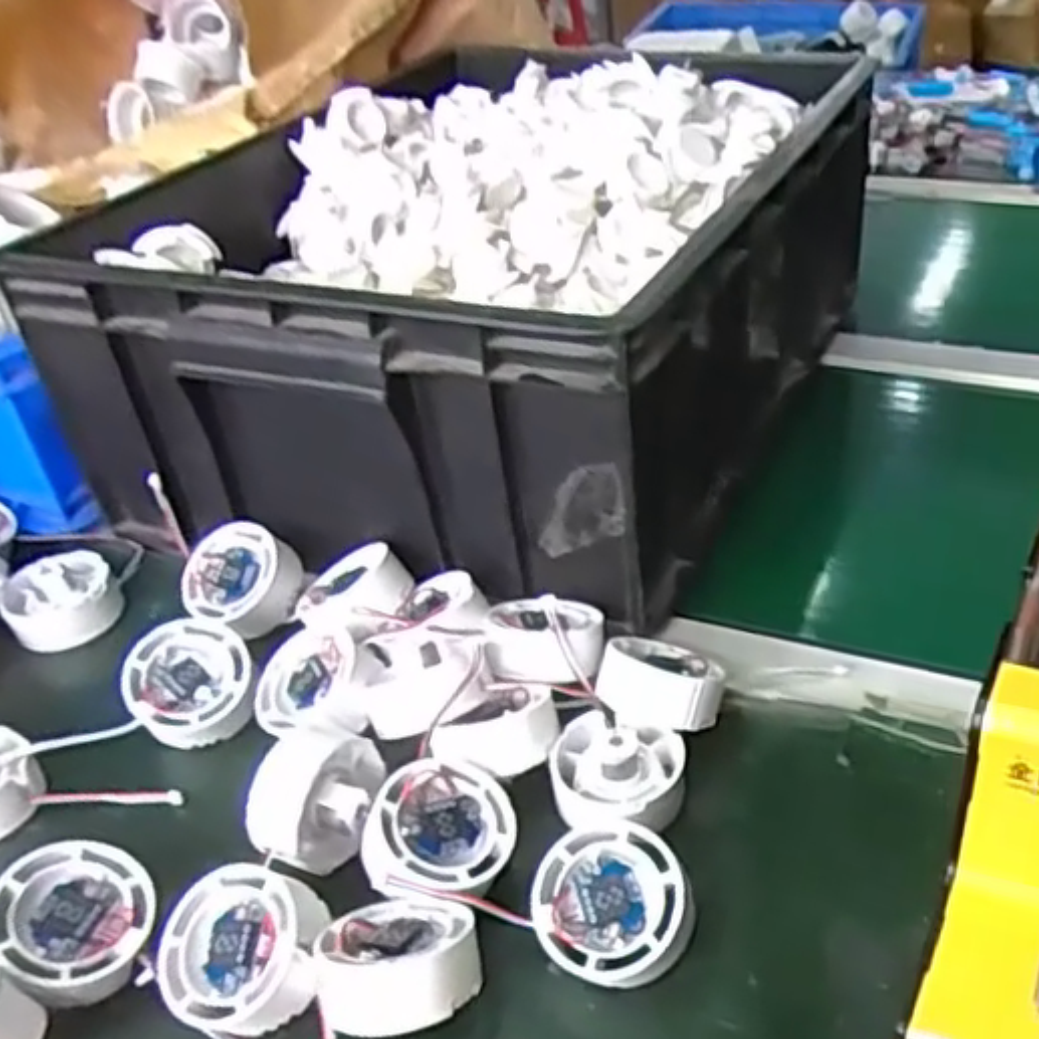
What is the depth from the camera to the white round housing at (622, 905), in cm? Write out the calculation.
Opposite edges: (613, 822), (613, 988)
Actual size parallel to the image plane: about 6.1 cm
Size in pixels = 988 - 822 = 166 px
Focal length: about 1120 px
Depth = focal length * actual size / size in pixels = 1120 * 6.1 / 166 = 41.2 cm
